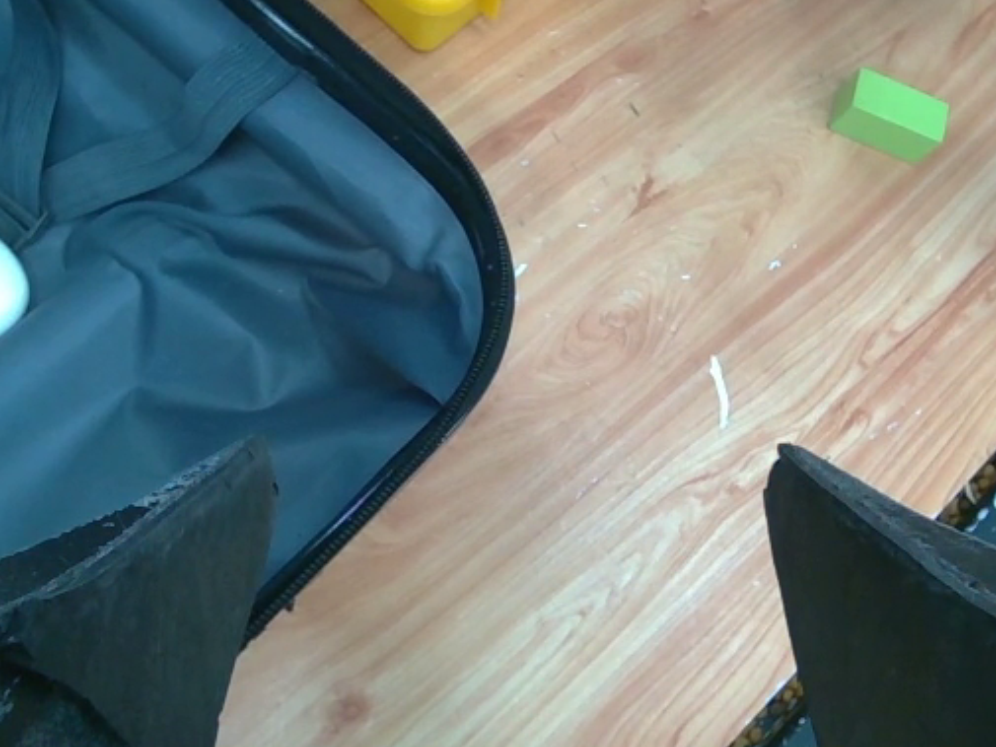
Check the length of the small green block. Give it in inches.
2.2in
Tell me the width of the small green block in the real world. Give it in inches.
1.3in
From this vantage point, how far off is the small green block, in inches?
16.5in
